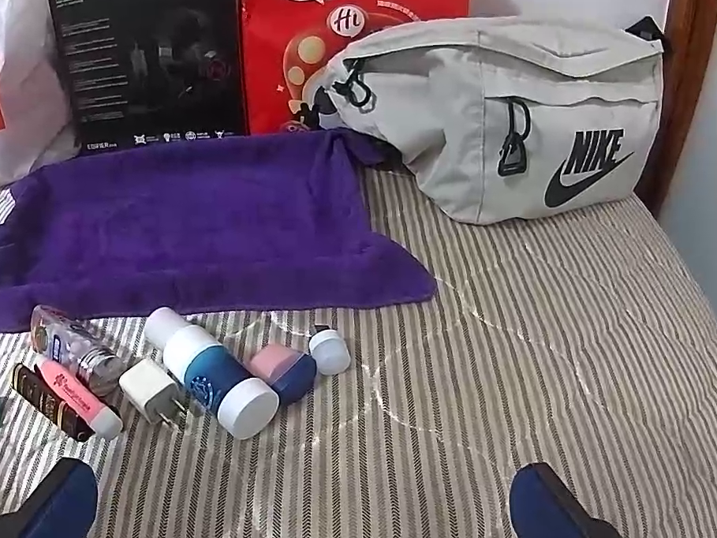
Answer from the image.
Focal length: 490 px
Measured across, the blue-labelled white bottle seen at (213,377) comes to 35 mm.
From the black headset box seen at (147,35) to the grey Nike pouch seen at (520,117) it is 376 mm.
